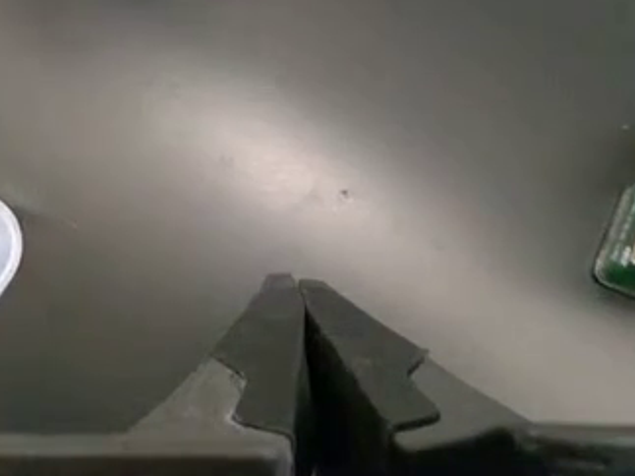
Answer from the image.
- What's the range from the camera to pixel 578,339, in centimetres? Number only.
= 26.3
- What is the distance between the camera and pixel 221,95, in centimetres? Number only.
= 27.8
- What's the depth of pixel 366,284 in this frame, in centimetres? Number only.
= 26.7
- How far away does pixel 453,237 sit from the point where this was shot, in centimetres? Number only.
= 26.9
- Pixel 380,246 is how far from the camera, in centimetres? Number only.
= 26.8
- What is the depth value of pixel 384,170, in centimetres? Number only.
= 27.3
